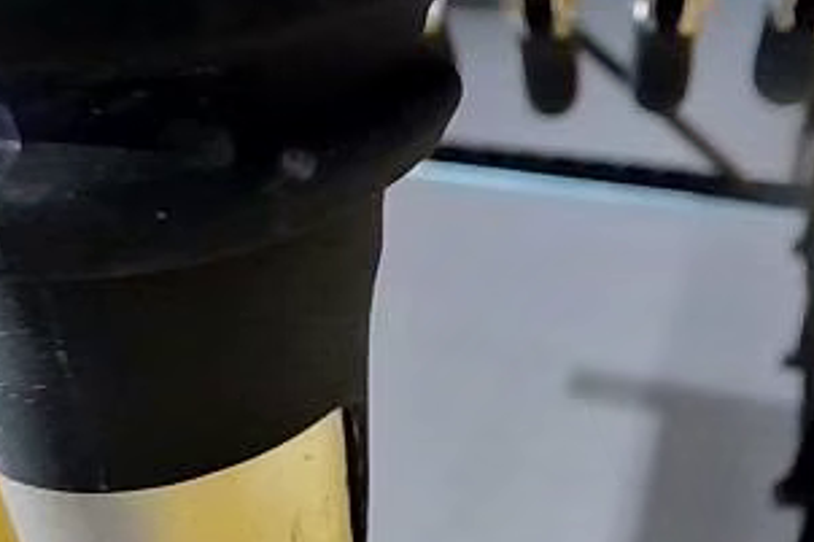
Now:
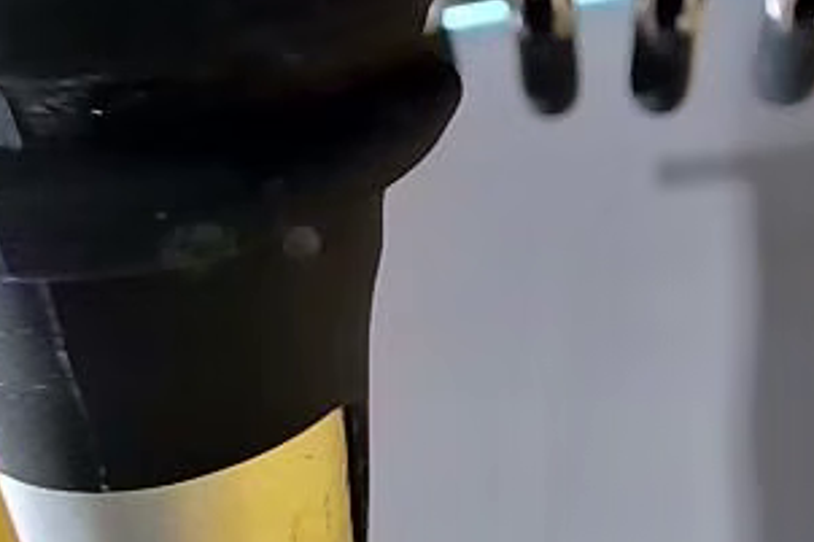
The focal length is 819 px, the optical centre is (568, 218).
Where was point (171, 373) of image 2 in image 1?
on the gripper
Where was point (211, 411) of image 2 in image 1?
on the gripper
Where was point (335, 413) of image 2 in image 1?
on the gripper
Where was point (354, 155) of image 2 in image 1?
on the gripper
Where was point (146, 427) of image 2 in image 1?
on the gripper
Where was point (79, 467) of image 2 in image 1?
on the gripper
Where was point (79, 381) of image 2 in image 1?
on the gripper
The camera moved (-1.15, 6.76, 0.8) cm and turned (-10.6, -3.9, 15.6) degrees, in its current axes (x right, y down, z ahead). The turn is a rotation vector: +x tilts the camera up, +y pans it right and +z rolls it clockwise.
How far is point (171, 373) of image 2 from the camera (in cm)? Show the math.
Match in image 1: it moves with the camera, so can't triangulate
Depth ≈ 6.1 cm
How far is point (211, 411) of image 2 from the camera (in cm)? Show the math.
Match in image 1: it moves with the camera, so can't triangulate
Depth ≈ 6.4 cm
